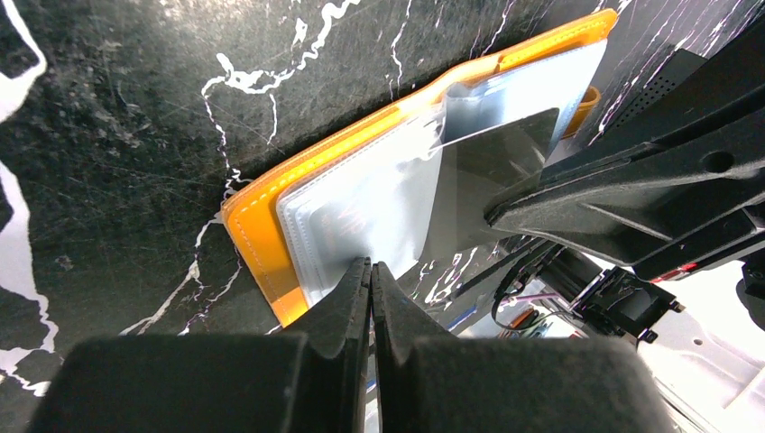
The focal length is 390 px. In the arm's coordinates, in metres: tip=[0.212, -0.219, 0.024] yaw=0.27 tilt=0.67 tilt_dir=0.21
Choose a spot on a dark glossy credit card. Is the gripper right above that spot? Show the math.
Dark glossy credit card: at (483, 185)
Where the gripper would land: (347, 242)
Offset right in the picture ≈ 0.050 m
Offset up in the picture ≈ 0.017 m
Picture right, in the arm's axes = (cos(yaw), sin(yaw)) = (cos(0.27), sin(0.27)) = (0.964, 0.267)
Picture up, in the arm's axes = (-sin(yaw), cos(yaw)) = (-0.267, 0.964)
Move = offset right × picture right + offset up × picture up = 0.050 × (0.964, 0.267) + 0.017 × (-0.267, 0.964) = (0.044, 0.030) m
Target = tip + move = (0.212, -0.219) + (0.044, 0.030) = (0.256, -0.189) m
Distance to move = √(0.044² + 0.030²) = 0.053 m
Lined up (within 0.02 m)? 0.053 ≥ 0.02, so no
